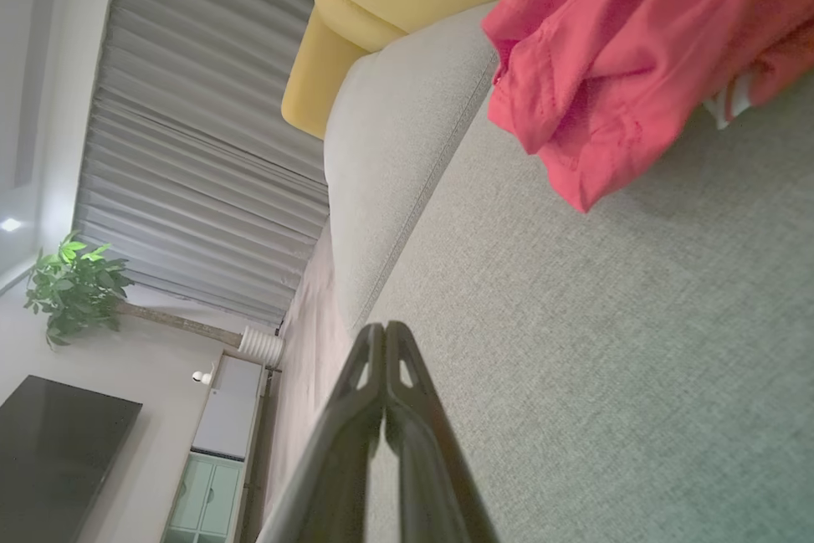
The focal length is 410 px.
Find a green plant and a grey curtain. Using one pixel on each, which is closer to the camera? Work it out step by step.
Green plant: pixel (74, 286), depth ≈ 311.3 cm
Grey curtain: pixel (203, 161), depth ≈ 353.8 cm
Depths: 311.3 < 353.8
Closer: green plant
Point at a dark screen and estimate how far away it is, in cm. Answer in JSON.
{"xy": [12, 462], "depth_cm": 212.2}
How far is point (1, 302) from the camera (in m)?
3.005
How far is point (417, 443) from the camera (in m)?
0.068
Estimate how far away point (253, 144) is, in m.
3.529
